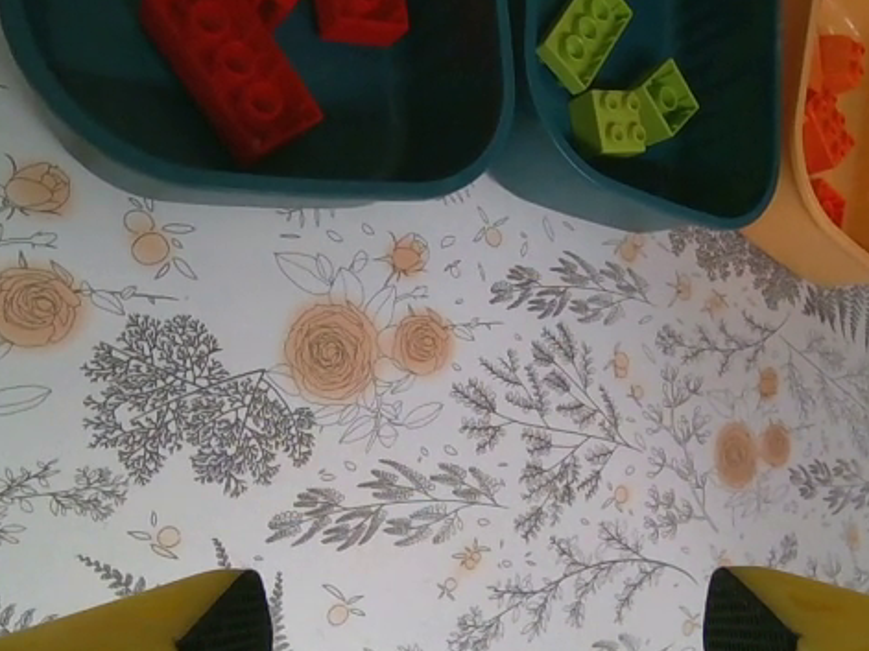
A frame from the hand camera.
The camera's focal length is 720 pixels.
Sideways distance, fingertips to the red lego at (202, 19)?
About 9.7 centimetres left, I think.
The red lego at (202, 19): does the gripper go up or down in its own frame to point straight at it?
You'd move up.
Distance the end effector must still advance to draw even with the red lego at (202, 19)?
It's 20.4 centimetres.
